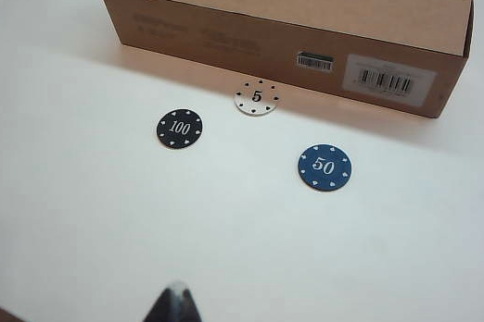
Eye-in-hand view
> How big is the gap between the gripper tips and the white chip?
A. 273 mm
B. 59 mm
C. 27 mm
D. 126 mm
A
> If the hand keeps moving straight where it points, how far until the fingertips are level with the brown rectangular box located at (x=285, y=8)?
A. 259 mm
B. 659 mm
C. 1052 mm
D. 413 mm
A
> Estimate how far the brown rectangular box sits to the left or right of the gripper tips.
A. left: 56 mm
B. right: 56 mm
B
